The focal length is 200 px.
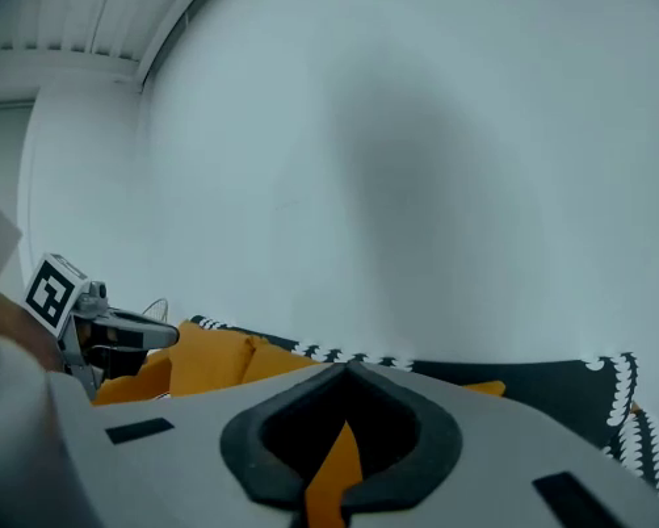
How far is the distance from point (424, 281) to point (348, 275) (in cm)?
16.2

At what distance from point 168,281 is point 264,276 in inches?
39.39

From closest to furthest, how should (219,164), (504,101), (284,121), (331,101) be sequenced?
(504,101), (331,101), (284,121), (219,164)

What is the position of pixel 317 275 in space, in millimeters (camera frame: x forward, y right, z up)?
(482, -30, -27)

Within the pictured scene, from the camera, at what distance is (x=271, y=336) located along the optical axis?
0.596m

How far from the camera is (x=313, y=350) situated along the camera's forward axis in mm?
493

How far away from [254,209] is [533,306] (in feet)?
2.318

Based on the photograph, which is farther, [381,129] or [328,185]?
[328,185]

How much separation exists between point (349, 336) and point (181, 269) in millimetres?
988

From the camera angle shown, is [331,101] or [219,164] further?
[219,164]

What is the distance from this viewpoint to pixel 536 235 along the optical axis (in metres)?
0.227

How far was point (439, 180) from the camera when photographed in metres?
0.302

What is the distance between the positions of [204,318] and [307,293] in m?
0.664

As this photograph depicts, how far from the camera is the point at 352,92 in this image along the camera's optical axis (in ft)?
1.149

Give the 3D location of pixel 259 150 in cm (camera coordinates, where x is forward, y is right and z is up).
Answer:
(52.4, -20.9, 32.6)

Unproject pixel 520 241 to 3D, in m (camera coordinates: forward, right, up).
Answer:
(0.244, 0.313, 0.038)

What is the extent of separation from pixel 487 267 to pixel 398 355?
25.7cm

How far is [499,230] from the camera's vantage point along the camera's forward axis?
0.857 feet

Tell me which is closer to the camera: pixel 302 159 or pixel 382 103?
pixel 382 103

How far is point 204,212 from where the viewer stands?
2.454 ft

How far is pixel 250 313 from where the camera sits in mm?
674

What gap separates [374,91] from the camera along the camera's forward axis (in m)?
0.325

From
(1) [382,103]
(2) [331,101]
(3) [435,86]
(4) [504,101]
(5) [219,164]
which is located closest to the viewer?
(4) [504,101]
